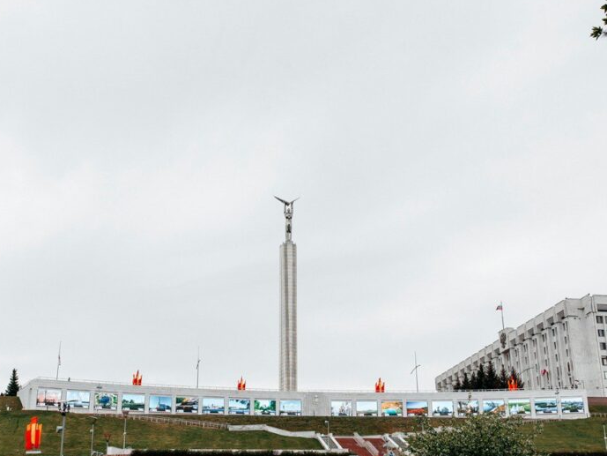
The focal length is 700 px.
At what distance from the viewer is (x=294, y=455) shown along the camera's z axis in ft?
235

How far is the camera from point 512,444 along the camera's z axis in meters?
41.5

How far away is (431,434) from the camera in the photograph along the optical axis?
43.4 m

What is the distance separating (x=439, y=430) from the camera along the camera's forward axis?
44707 mm

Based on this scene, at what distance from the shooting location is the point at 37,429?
232 feet

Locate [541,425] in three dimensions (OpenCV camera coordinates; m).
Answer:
(15.88, 13.18, 46.90)

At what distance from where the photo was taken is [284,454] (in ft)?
234

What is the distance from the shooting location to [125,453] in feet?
226

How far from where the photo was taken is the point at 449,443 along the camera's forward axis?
41.7 meters

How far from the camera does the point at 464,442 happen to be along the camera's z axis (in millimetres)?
41311

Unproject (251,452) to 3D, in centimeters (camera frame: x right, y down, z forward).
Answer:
(-523, 2258, 7029)

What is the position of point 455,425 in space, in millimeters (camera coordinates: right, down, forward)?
(9967, 12984, 46157)
